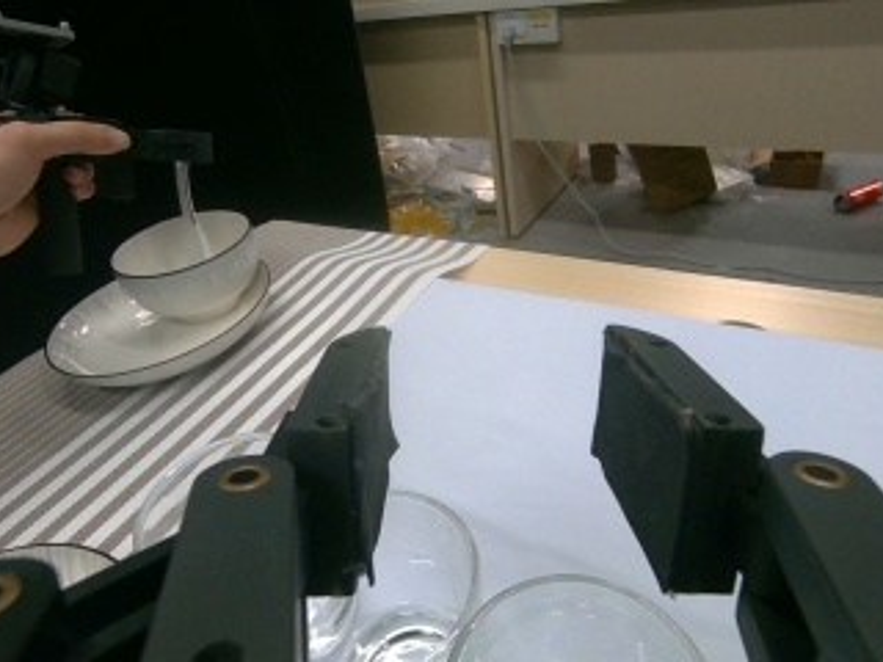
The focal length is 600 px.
Input: Would the gripper, opening to 51 mm, be wide enough for the white bowl at [172, 282]? Return a boolean.
Output: False
Input: left or right: which way must the white bowl at [172, 282] shift to be centred horizontally in the frame?
Output: Right.
